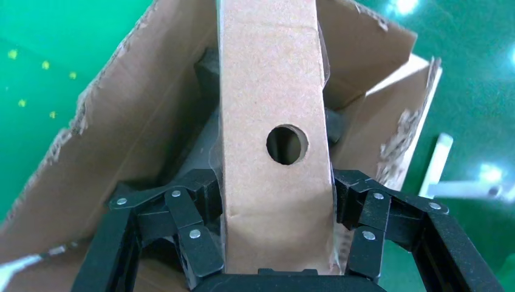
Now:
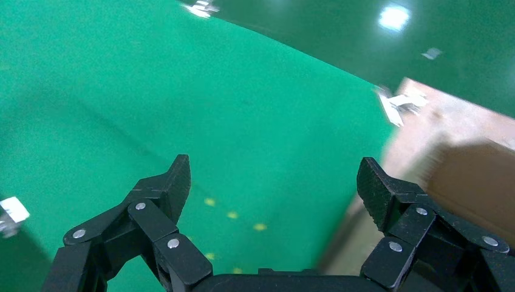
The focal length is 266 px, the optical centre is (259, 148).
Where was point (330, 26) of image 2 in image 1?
out of view
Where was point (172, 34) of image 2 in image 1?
out of view
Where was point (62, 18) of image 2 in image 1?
out of view
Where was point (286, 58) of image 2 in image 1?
out of view
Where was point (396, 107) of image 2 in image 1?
out of view
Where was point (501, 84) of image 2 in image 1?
out of view
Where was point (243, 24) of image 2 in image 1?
out of view
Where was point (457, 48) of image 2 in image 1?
out of view
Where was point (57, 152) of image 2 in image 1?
out of view
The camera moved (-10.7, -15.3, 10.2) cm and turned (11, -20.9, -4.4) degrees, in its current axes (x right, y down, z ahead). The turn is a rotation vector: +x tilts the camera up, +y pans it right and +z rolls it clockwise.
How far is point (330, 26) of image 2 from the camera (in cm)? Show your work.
In image 1: out of view, so can't triangulate
Depth ≈ 55.4 cm
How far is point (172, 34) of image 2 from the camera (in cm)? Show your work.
In image 1: out of view, so can't triangulate
Depth ≈ 64.1 cm
